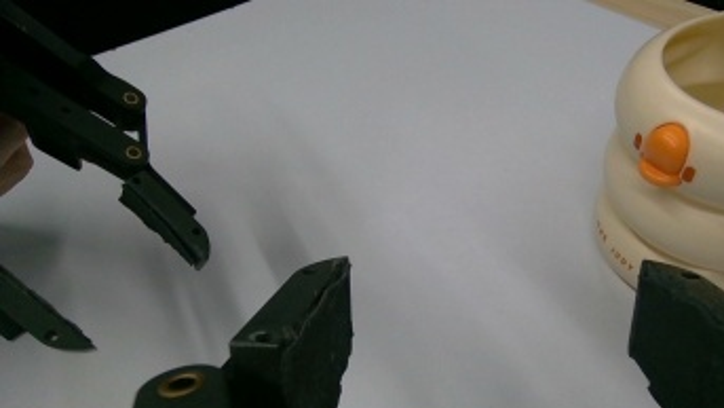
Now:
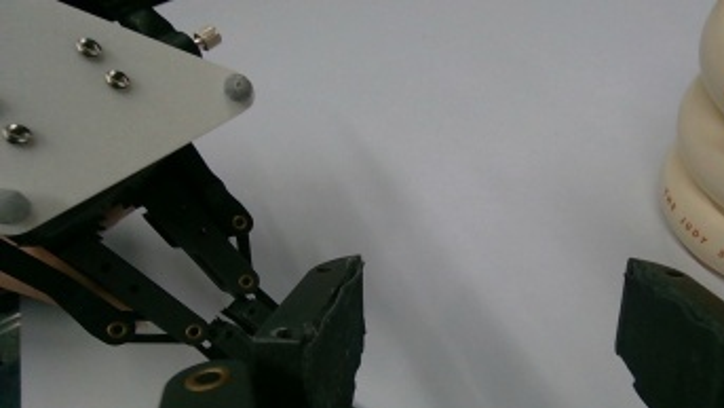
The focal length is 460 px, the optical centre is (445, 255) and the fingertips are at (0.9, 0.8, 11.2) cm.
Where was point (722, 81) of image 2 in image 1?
[632, 133]
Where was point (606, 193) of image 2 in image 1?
[550, 225]
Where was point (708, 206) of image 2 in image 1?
[632, 238]
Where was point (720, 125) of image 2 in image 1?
[635, 171]
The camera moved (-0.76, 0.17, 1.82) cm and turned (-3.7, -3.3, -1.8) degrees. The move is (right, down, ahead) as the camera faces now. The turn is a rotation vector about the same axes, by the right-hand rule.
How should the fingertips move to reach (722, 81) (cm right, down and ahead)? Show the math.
Same point in image 1: (632, 133)
Lens distortion: small
With the camera's turn undone = (632, 133) rotated by (3.7, 3.3, 1.8) degrees = (672, 104)
Disparity in x = 672 - 722 = -50 px
Pixels from centre = 672 - 445 = 227 px
Depth = (focal length × move right - pixels from centre × move ahead) / disparity = (460 × (-0.76) - 227 × 1.82) / (-50) = (-349.6 - 413.14) / (-50) = -762.74 / (-50) = 15.3 cm
Right of the camera = (x - centre x) × depth / focal length = (722 - 445) × 15.3 / 460 = 9.2 cm
Down from the camera = (y - centre y) × depth / focal length = (81 - 255) × 15.3 / 460 = -5.8 cm
Offset = (right, down, depth) - fingertips = (9.2, -5.8, 15.3) - (0.9, 0.8, 11.2) = (8.3, -6.6, 4.1) cm
Between the fingers? no
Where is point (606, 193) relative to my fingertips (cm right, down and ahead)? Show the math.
Same point in image 1: (550, 225)
Lens distortion: small
With the camera's turn undone = (550, 225) rotated by (3.7, 3.3, 1.8) degrees = (580, 198)
Disparity in x = 580 - 606 = -26 px
Pixels from centre = 580 - 445 = 135 px
Depth = (focal length × move right - pixels from centre × move ahead) / disparity = (460 × (-0.76) - 135 × 1.82) / (-26) = (-349.6 - 245.7) / (-26) = -595.3 / (-26) = 22.9 cm
Right of the camera = (x - centre x) × depth / focal length = (606 - 445) × 22.9 / 460 = 8.0 cm
Down from the camera = (y - centre y) × depth / focal length = (193 - 255) × 22.9 / 460 = -3.1 cm
Offset = (right, down, depth) - fingertips = (8.0, -3.1, 22.9) - (0.9, 0.8, 11.2) = (7.1, -3.9, 11.7) cm
Between the fingers? no
